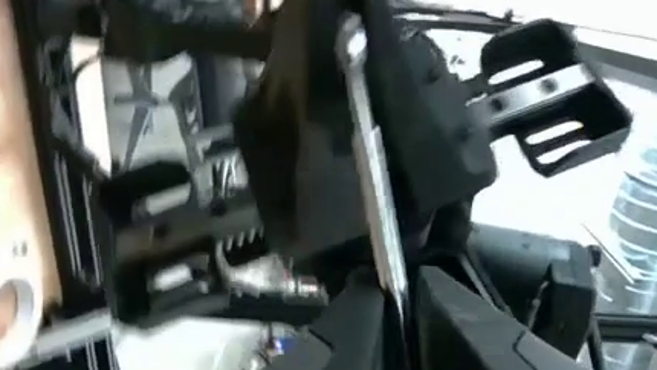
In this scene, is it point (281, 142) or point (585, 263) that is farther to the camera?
point (585, 263)

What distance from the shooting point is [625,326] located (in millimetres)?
671

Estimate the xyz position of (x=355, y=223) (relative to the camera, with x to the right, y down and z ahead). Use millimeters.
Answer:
(8, 11, 144)

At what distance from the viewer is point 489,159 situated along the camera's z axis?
15.7 centimetres

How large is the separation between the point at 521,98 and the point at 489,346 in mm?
142

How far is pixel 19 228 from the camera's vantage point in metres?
0.556

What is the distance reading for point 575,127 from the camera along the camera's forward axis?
0.617ft

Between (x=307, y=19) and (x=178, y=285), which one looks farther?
(x=178, y=285)

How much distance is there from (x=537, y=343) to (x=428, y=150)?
78 mm

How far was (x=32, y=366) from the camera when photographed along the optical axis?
1.919ft

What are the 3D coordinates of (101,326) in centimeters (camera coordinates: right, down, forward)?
(-30.0, 18.8, 66.8)

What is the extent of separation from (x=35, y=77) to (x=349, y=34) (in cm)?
56.8

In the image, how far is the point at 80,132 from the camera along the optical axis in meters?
0.634

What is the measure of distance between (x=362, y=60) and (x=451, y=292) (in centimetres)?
5.6

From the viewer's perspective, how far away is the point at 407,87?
12.4cm

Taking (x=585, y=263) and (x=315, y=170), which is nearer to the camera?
(x=315, y=170)

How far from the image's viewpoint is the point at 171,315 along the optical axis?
0.589ft
